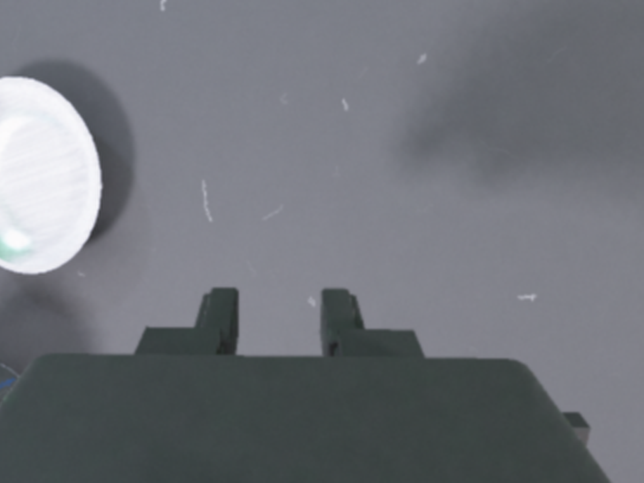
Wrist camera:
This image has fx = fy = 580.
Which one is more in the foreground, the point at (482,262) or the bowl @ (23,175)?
point at (482,262)

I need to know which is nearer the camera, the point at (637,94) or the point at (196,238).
point at (637,94)

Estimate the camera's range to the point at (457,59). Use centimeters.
23.3

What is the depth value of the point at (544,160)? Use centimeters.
23.2

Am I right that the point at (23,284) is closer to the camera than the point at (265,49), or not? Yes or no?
No.

